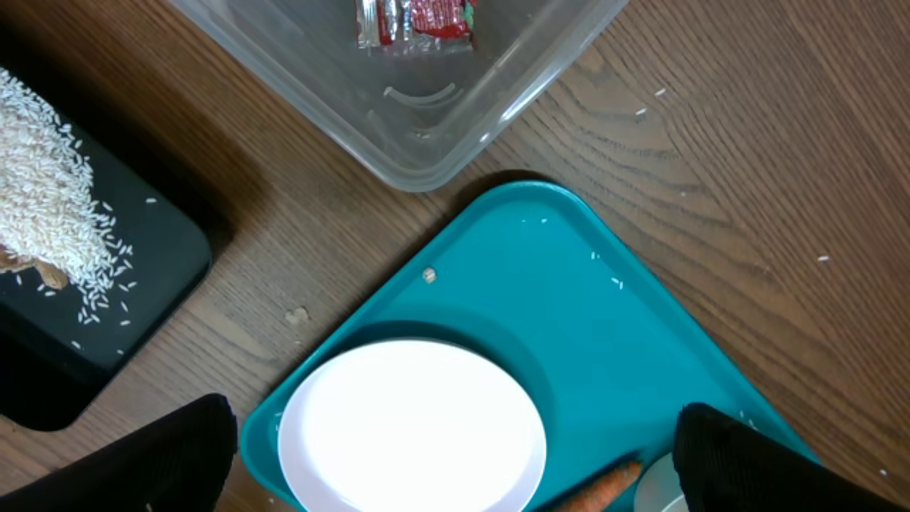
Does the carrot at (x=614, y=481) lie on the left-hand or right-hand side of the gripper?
right

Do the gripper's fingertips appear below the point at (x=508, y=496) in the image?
no

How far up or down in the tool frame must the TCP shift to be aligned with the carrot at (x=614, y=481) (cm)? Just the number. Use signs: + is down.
22.8

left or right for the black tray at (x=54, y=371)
left

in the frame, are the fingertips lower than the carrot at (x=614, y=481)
no

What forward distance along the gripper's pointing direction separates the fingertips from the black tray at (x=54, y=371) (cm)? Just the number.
17.7

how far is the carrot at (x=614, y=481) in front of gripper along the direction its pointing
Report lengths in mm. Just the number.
163

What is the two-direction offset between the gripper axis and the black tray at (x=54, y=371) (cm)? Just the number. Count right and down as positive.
(-27.7, 13.8)

